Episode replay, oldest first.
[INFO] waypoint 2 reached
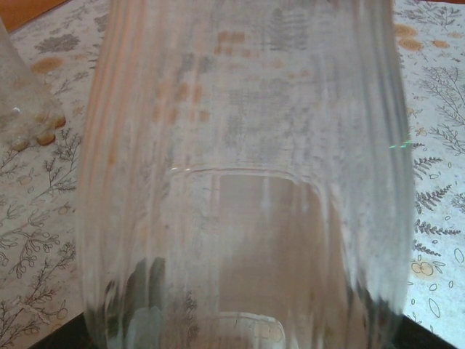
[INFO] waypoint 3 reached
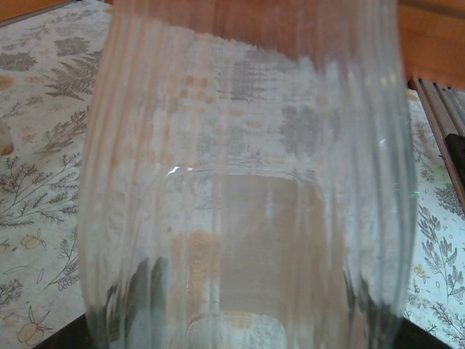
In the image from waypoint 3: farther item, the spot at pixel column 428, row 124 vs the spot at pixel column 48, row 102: the spot at pixel column 428, row 124
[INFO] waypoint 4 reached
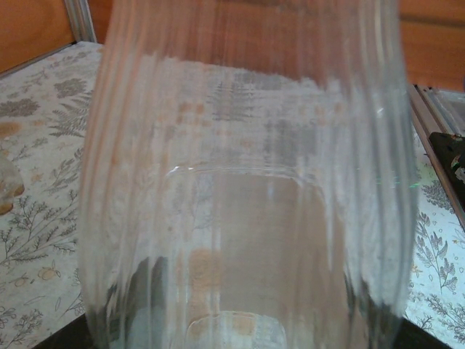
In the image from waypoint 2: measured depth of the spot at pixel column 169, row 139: 26.7 cm
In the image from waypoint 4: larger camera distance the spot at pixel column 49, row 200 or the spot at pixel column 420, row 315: the spot at pixel column 49, row 200
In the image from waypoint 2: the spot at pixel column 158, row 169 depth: 24.1 cm
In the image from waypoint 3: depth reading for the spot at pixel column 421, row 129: 43.7 cm
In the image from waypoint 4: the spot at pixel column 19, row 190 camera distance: 30.0 cm
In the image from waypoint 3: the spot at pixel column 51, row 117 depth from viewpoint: 32.0 cm
